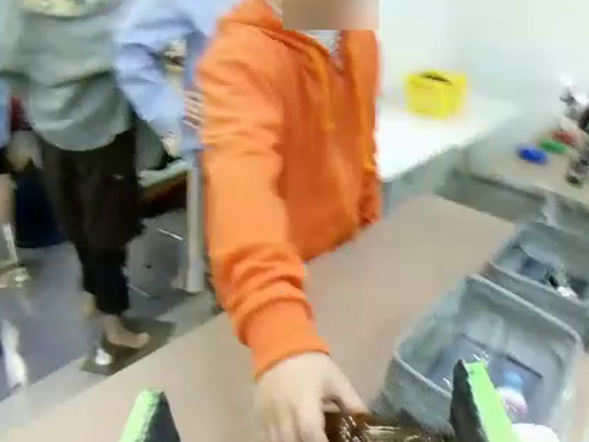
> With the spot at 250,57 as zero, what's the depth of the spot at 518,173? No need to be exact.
1.2 m
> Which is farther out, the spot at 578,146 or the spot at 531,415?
The spot at 578,146
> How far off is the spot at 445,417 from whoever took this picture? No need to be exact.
0.6 m
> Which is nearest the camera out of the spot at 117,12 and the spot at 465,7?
The spot at 117,12
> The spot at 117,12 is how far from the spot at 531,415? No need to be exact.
1.4 m
